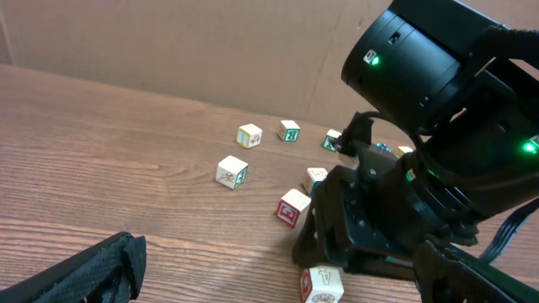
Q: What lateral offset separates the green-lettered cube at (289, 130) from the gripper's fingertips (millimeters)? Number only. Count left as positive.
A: -35
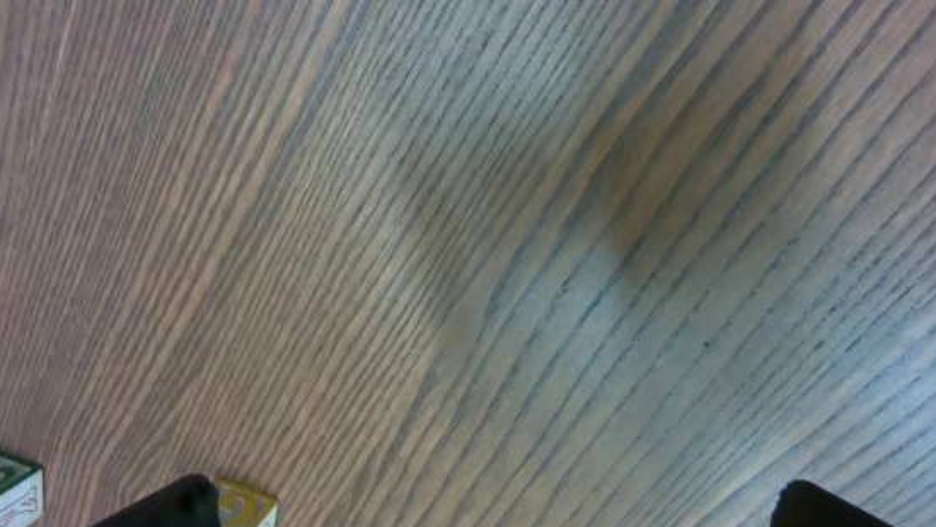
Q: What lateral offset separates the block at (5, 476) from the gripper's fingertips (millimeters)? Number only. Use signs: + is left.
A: +239
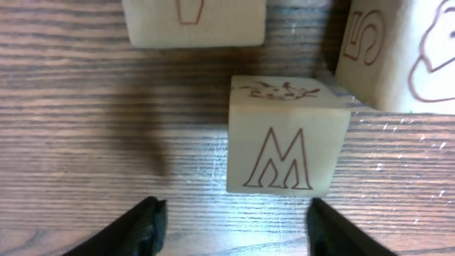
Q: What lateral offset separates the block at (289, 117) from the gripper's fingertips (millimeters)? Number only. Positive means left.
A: -17
